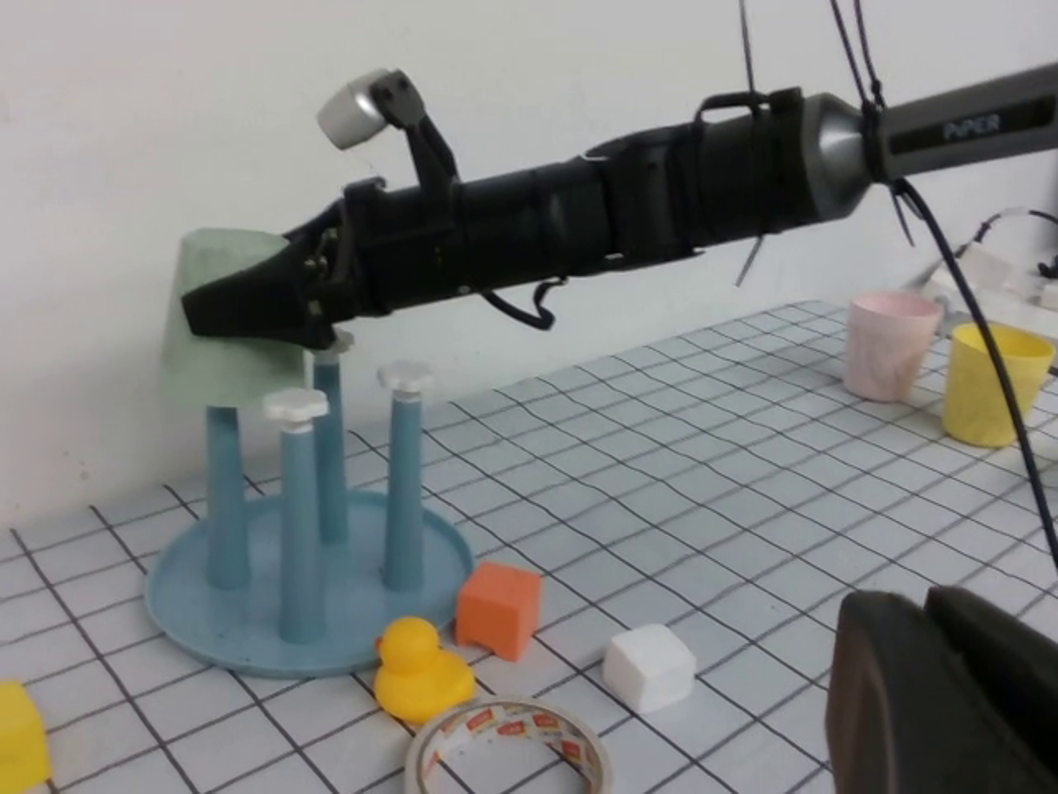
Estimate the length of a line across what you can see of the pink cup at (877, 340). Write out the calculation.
Actual size ~ 7.4 cm
Opposite edges: (848, 331), (925, 356)
Size in the image = sqrt((925 - 848)**2 + (356 - 331)**2) = 81 px
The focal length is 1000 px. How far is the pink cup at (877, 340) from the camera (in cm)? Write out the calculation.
Depth = focal length * actual size / size in the image = 1000 * 7.4 / 81 = 91.4 cm
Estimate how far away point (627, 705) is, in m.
0.537
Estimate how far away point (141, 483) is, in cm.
71.6
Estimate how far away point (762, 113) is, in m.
0.453
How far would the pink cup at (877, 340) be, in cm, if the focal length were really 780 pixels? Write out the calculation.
Depth = focal length * actual size / size in the image = 780 * 7.4 / 81 = 71.3 cm
